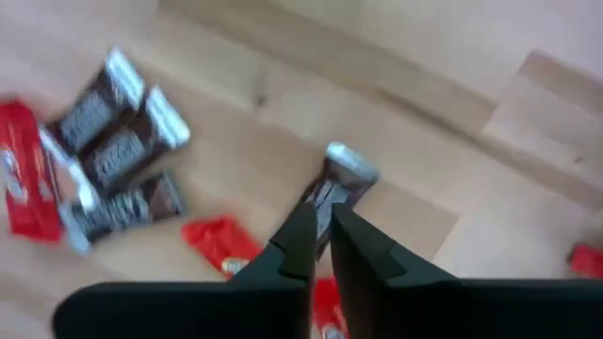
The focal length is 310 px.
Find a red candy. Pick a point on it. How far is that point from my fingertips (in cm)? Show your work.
Where the fingertips would meet: pixel (330, 220), depth ≈ 10.9 cm
Red candy: pixel (34, 219), depth ≈ 19.2 cm
Forward = object depth − fingertip depth = 19.2 − 10.9 = 8.3 cm
Right of the fingertips ≈ -17.9 cm
Down from the fingertips ≈ 1.5 cm
Total distance = √(forward² + right² + down²) = √(8.3² + (-17.9)² + 1.5²) = 19.8 cm
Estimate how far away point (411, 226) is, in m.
0.171
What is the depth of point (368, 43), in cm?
15.4
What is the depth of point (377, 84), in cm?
15.8
